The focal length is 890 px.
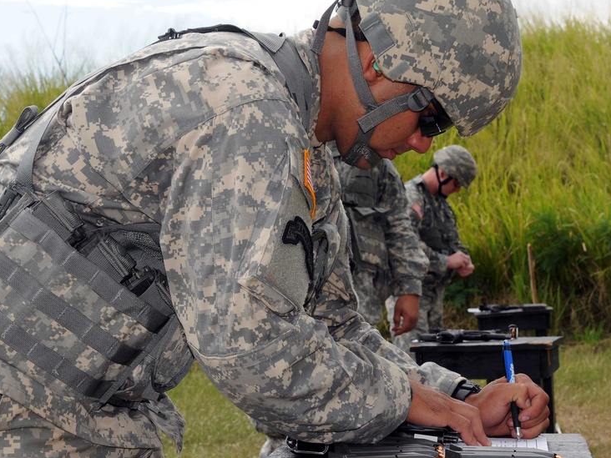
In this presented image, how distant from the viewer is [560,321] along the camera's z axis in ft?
26.7

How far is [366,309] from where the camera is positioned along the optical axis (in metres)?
5.07

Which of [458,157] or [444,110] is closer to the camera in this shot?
[444,110]

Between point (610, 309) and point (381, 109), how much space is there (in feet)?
22.7

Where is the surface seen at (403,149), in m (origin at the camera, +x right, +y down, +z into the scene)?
(0.20, -0.16, 1.79)

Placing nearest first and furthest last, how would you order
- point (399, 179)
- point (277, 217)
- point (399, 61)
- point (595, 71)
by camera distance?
point (277, 217)
point (399, 61)
point (399, 179)
point (595, 71)

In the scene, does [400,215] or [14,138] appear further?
[400,215]

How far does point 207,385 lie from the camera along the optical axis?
7.22 metres

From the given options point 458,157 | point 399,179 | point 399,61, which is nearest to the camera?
point 399,61

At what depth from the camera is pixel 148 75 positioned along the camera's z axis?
4.71 ft

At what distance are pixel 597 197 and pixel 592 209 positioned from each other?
0.28m

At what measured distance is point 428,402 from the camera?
5.74ft

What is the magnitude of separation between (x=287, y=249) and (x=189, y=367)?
0.54m

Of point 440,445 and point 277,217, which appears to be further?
point 440,445

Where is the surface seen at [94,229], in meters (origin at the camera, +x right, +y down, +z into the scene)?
(-0.36, 0.00, 1.50)

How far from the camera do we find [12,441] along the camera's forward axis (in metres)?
1.48

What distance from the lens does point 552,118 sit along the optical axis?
9528 mm

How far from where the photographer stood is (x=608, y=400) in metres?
6.50

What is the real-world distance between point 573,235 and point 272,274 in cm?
706

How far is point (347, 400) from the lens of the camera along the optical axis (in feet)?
5.04

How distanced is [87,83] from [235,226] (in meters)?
0.42

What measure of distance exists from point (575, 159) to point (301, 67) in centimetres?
782

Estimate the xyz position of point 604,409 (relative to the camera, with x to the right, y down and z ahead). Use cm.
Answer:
(211, 127, 637)
